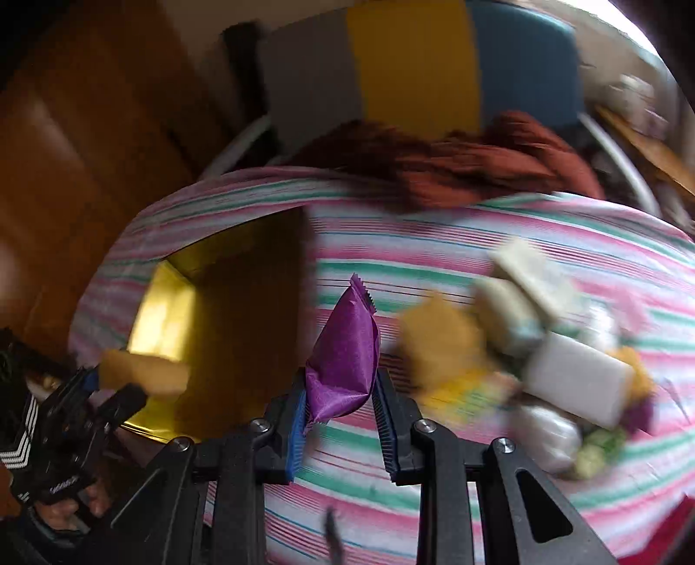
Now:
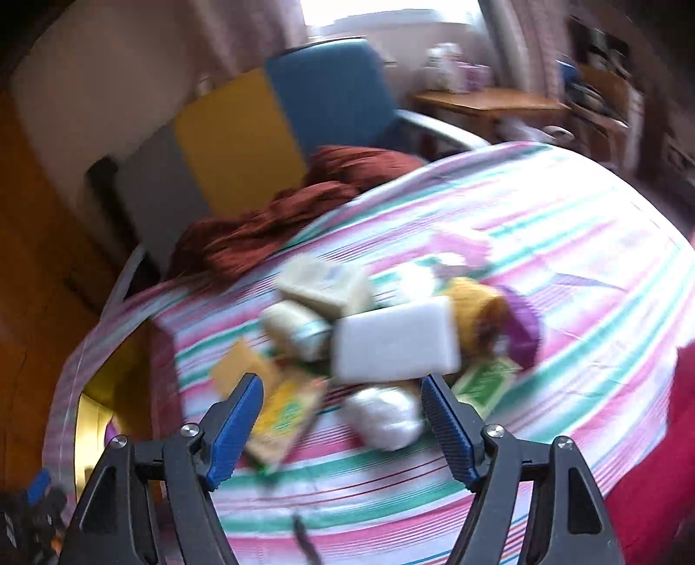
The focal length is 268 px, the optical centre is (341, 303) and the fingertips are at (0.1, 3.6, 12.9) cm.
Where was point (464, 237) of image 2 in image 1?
[635, 301]
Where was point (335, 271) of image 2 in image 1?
[551, 275]
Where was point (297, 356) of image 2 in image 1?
[497, 344]
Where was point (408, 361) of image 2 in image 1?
[582, 402]
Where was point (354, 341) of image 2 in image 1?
[555, 360]
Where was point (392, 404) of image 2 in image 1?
[563, 434]
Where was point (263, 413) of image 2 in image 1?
[448, 390]
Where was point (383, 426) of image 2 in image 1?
[549, 449]
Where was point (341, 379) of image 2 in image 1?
[528, 387]
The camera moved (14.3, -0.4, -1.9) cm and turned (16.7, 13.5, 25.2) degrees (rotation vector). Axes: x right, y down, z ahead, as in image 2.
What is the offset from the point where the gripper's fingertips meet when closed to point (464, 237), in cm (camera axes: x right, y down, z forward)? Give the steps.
Same point in image 1: (635, 301)
Lens distortion: too large to triangulate
Depth ≈ 26.6 cm
Right of the camera ≈ 13.6 cm
Down from the camera ≈ -7.3 cm
Offset = (right, down, depth) - fingertips = (13.6, -7.3, 26.6) - (0.1, 3.6, 12.9) = (13.5, -10.9, 13.7) cm
If I closed now, would that point be between the fingertips? no
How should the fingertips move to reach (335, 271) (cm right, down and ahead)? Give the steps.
Same point in image 1: (551, 275)
Lens distortion: too large to triangulate
Depth ≈ 26.3 cm
Right of the camera = (x - centre x) × depth / focal length = (335 - 341) × 26.3 / 268 = -0.6 cm
Down from the camera = (y - centre y) × depth / focal length = (271 - 303) × 26.3 / 268 = -3.1 cm
Offset = (right, down, depth) - fingertips = (-0.6, -3.1, 26.3) - (0.1, 3.6, 12.9) = (-0.7, -6.7, 13.4) cm
If I closed now, would that point be between the fingertips? no
